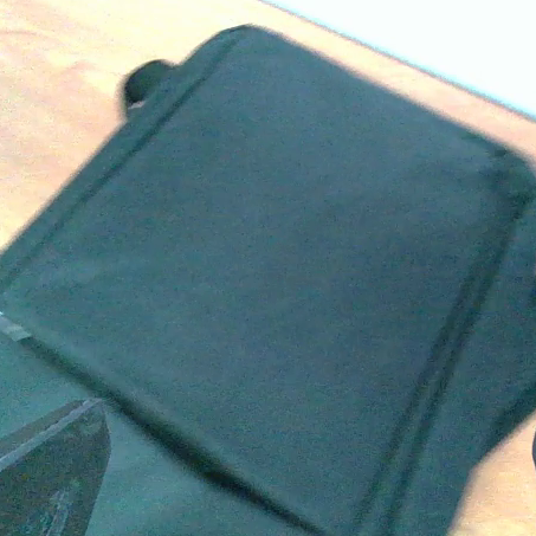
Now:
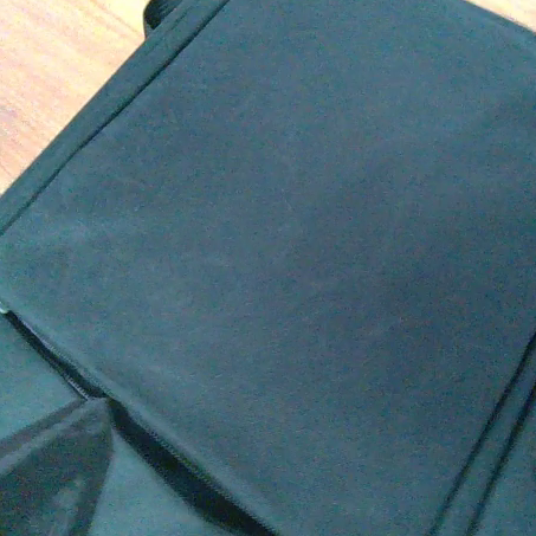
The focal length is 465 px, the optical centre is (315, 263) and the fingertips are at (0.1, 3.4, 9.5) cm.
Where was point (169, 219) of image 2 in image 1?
[162, 257]
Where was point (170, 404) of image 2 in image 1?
[173, 398]
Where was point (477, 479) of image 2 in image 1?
[407, 443]
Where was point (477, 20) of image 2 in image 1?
[393, 101]
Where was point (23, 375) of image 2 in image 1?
[42, 387]
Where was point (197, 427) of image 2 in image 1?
[194, 414]
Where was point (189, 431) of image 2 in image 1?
[189, 417]
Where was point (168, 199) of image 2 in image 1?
[161, 241]
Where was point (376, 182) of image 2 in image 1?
[322, 225]
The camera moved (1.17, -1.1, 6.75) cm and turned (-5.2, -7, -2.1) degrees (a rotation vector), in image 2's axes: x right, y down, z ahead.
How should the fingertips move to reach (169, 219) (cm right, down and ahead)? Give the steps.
Same point in image 1: (162, 257)
Lens distortion: small
Without the rotation = (162, 257) rotated by (5.2, 7, 2.1) degrees = (223, 211)
Disparity in x = 223 - 169 = 54 px
Pixels from centre = 223 - 315 = -92 px
Depth = (focal length × move right - pixels from centre × move ahead) / disparity = (465 × 1.17 - (-92) × 6.75) / 54 = (544.05 - (-621)) / 54 = 1165.05 / 54 = 21.6 cm
Right of the camera = (x - centre x) × depth / focal length = (169 - 315) × 21.6 / 465 = -6.8 cm
Down from the camera = (y - centre y) × depth / focal length = (219 - 263) × 21.6 / 465 = -2.0 cm
Offset = (right, down, depth) - fingertips = (-6.8, -2.0, 21.6) - (0.1, 3.4, 9.5) = (-6.9, -5.4, 12.1) cm
If I closed now, would that point be between the fingertips? no
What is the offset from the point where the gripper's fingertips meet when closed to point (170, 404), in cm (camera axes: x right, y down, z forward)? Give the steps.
Same point in image 1: (173, 398)
Lens distortion: small
Without the rotation = (173, 398) rotated by (5.2, 7, 2.1) degrees = (232, 346)
Disparity in x = 232 - 170 = 62 px
Pixels from centre = 232 - 315 = -83 px
Depth = (focal length × move right - pixels from centre × move ahead) / disparity = (465 × 1.17 - (-83) × 6.75) / 62 = (544.05 - (-560.25)) / 62 = 1104.3 / 62 = 17.8 cm
Right of the camera = (x - centre x) × depth / focal length = (170 - 315) × 17.8 / 465 = -5.6 cm
Down from the camera = (y - centre y) × depth / focal length = (404 - 263) × 17.8 / 465 = 5.4 cm
Offset = (right, down, depth) - fingertips = (-5.6, 5.4, 17.8) - (0.1, 3.4, 9.5) = (-5.7, 2.0, 8.3) cm
If I closed now, would that point be between the fingertips? no
